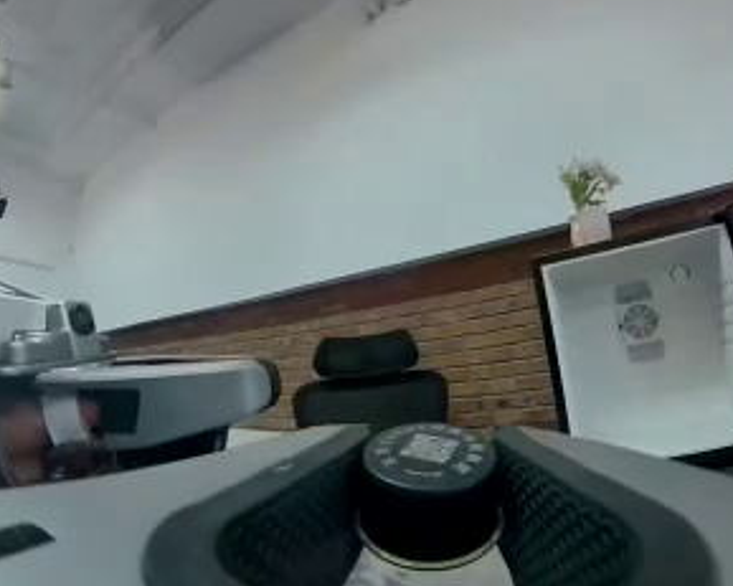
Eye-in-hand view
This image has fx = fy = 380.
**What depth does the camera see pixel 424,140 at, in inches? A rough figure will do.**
Approximately 59 in

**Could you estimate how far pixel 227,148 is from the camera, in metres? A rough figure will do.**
Approximately 2.29 m

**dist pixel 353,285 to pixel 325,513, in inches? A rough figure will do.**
Approximately 67 in

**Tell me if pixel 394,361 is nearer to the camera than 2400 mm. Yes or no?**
Yes

